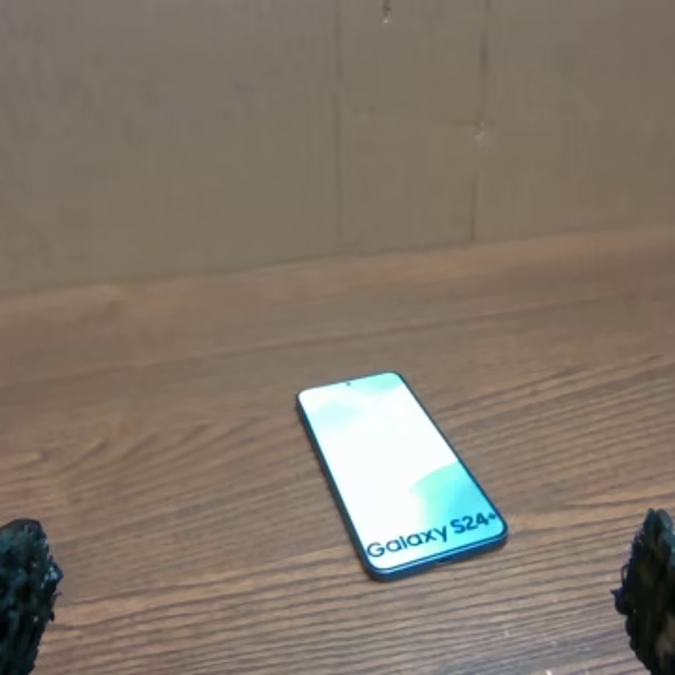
**Question:** Is the phone seen at (420, 516) inside 0.13 meters of the manipulator's finger tips?
**Answer:** nope

